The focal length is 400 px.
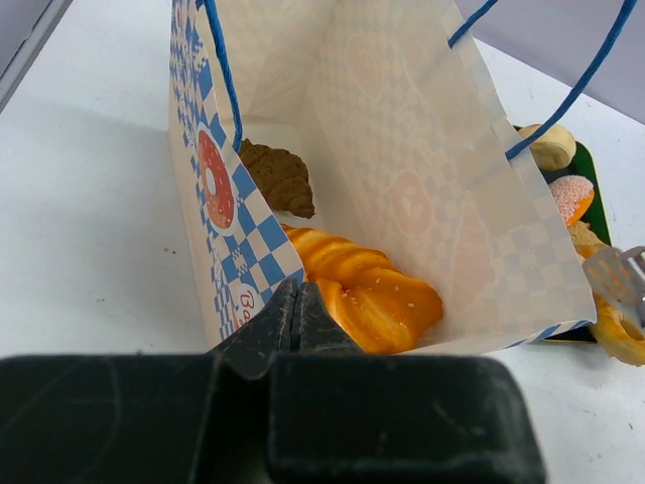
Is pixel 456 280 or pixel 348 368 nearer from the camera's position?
pixel 348 368

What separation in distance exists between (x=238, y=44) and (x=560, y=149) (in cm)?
44.5

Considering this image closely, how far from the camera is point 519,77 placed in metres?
0.657

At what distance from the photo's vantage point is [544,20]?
61.1 cm

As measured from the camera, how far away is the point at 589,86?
27.44 inches

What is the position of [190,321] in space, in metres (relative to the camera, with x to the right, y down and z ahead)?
(-0.122, 0.075, 0.391)

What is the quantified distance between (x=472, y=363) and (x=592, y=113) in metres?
0.848

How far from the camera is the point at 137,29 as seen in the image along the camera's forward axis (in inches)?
18.30

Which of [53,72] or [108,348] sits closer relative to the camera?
[108,348]

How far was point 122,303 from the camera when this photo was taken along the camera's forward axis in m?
0.376

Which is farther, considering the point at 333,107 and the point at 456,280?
the point at 333,107

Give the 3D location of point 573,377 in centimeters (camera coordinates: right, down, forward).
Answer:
(34.3, 17.4, 51.7)

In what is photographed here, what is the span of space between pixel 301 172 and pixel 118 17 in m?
0.293

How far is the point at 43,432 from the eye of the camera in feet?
0.102

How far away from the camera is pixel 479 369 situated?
0.034 m

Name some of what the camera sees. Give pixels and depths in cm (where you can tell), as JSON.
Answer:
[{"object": "bag", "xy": [403, 151], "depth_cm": 30.0}, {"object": "ridged orange loaf", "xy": [368, 292]}]

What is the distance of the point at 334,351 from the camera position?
0.082 m

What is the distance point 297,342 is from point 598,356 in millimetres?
614
